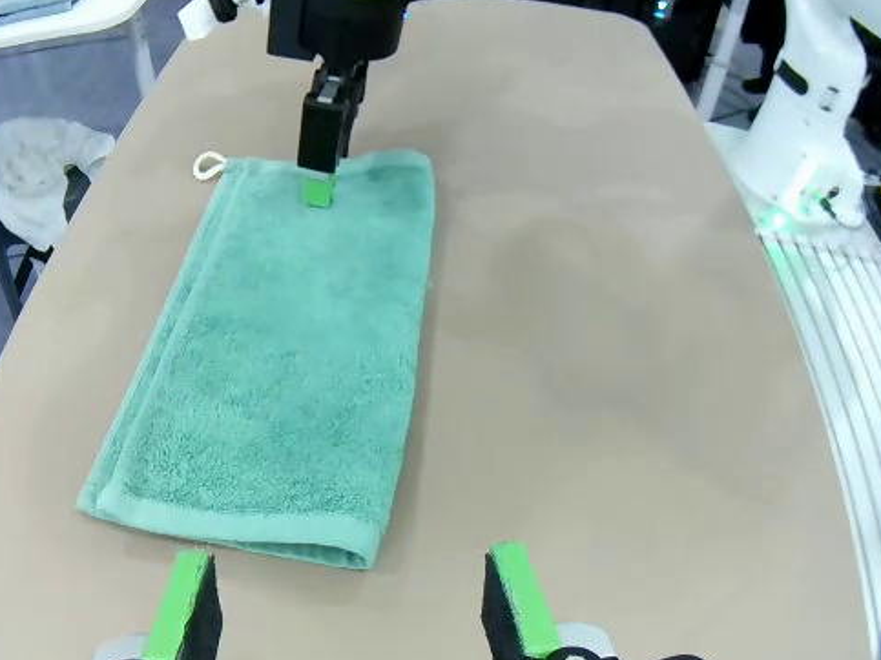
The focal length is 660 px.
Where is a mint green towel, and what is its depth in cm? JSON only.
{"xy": [279, 372], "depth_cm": 41.8}
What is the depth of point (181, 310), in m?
0.450
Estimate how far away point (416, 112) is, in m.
0.591
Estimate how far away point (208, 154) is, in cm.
55.6
